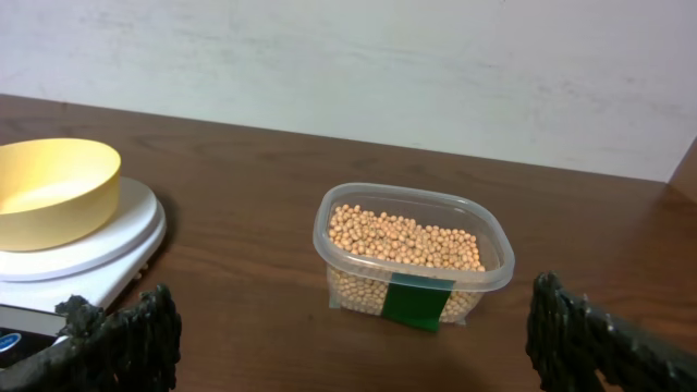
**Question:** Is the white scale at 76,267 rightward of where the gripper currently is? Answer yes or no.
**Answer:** no

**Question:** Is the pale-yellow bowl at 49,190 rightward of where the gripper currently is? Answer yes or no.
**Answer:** no

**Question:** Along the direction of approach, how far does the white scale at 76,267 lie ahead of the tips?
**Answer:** The white scale at 76,267 is 144 mm ahead.

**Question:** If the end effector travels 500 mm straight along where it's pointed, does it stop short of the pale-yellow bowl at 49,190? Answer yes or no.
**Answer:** no

